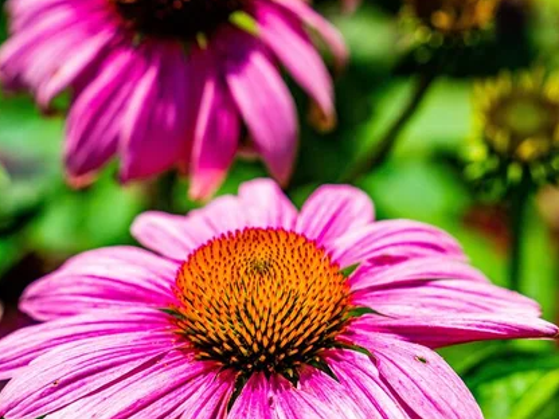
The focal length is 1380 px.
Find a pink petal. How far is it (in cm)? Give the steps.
Position in the image: (456, 327)
Endpoints: (354, 327), (558, 329)
Size in the image = sqrt((558 - 354)^2 + (329 - 327)^2) = 204 px
Actual size ≈ 3.5 cm
Depth = focal length * actual size / size in the image = 1380 * 3.5 / 204 = 23.7 cm
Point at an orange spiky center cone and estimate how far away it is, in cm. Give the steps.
Position in the image: (261, 301)
Endpoints: (176, 297), (351, 305)
Size in the image = sqrt((351 - 176)^2 + (305 - 297)^2) = 175 px
Actual size ≈ 3.1 cm
Depth = focal length * actual size / size in the image = 1380 * 3.1 / 175 = 24.4 cm
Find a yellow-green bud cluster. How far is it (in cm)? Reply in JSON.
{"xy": [523, 132], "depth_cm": 30.9}
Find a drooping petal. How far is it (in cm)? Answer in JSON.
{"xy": [55, 336], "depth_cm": 24.1}
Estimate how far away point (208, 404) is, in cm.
23.1
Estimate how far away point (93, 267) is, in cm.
26.0
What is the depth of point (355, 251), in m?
0.263
